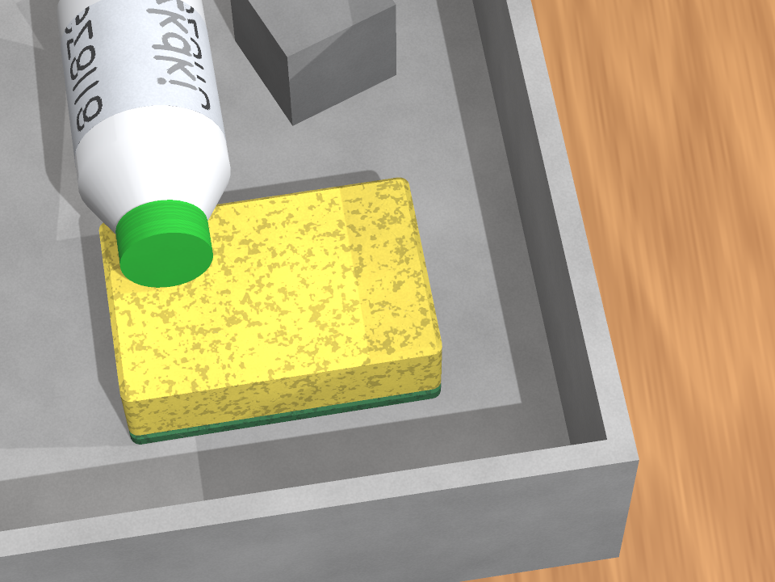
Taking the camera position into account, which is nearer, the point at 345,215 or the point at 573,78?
the point at 345,215

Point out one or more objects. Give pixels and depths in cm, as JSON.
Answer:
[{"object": "sponge", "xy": [281, 317], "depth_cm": 75.3}]

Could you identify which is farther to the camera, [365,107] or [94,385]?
[365,107]

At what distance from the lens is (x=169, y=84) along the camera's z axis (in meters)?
0.754

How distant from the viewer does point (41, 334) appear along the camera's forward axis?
0.791 meters

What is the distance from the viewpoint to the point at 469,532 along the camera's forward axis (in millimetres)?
715

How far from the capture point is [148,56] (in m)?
0.759

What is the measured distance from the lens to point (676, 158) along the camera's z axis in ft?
2.712

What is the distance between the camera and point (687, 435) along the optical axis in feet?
2.539

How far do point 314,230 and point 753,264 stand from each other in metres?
0.156

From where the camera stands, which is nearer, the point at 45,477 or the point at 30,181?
the point at 45,477

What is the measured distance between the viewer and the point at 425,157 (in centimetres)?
82.4

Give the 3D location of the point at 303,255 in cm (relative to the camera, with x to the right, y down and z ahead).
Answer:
(-2.8, -1.2, 76.5)

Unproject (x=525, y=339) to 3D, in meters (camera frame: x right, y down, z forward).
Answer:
(0.047, 0.016, 0.788)

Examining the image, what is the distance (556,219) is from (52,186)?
7.66 inches

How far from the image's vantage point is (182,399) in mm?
746

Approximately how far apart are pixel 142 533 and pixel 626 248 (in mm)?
220

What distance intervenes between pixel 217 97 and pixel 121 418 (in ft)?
0.366
